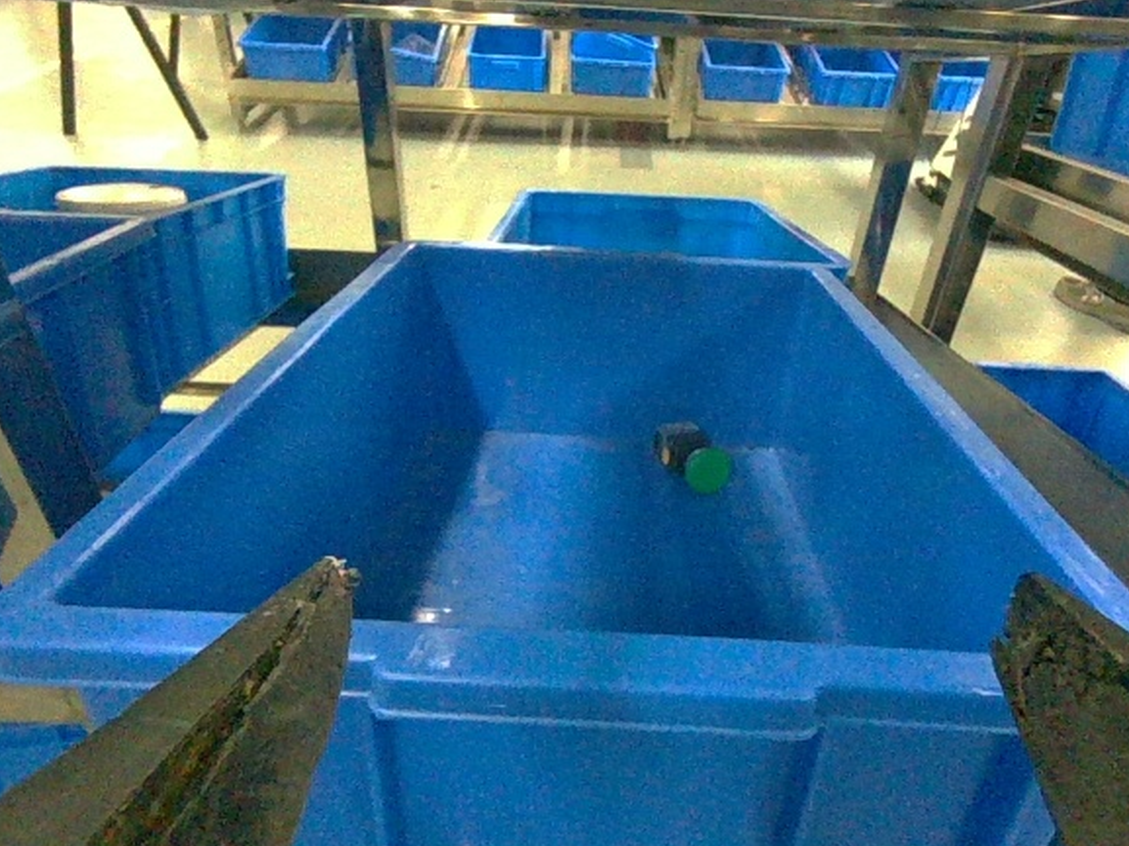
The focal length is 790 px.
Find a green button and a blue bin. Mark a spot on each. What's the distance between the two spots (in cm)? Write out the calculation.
Green button: pixel (709, 467), depth ≈ 63.2 cm
Blue bin: pixel (586, 608), depth ≈ 51.5 cm
Difference in the image plane ≈ 12.8 cm
Depth difference = 63.2 - 51.5 = 11.7 cm
Distance = √(difference in the image plane² + depth difference²) = √(12.8² + 11.7²) = 17.3 cm
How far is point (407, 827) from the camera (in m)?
0.254
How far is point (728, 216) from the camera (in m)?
1.047
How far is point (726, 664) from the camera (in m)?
0.217
